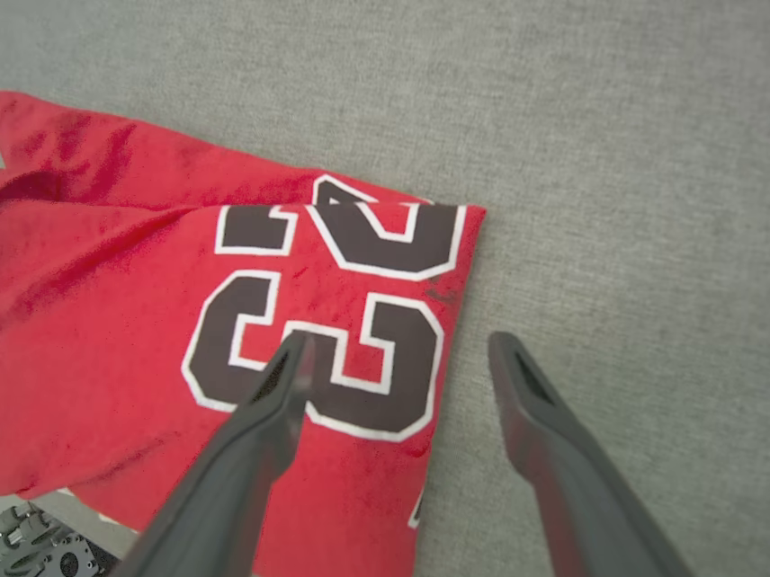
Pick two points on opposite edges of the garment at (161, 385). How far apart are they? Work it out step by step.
Actual span ≈ 14.5 cm
Edges: (126, 526), (222, 148)
Span in the image = √((222 - 126)² + (526 - 148)²) = 390 px
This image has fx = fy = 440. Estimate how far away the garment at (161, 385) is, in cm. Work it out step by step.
Distance = focal length × actual span / span in the image = 440 × 14.5 / 390 = 16.4 cm
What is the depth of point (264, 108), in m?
0.188
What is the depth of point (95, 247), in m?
0.159
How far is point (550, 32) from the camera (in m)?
0.162
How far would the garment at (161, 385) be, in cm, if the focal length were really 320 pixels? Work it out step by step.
Distance = focal length × actual span / span in the image = 320 × 14.5 / 390 = 11.9 cm
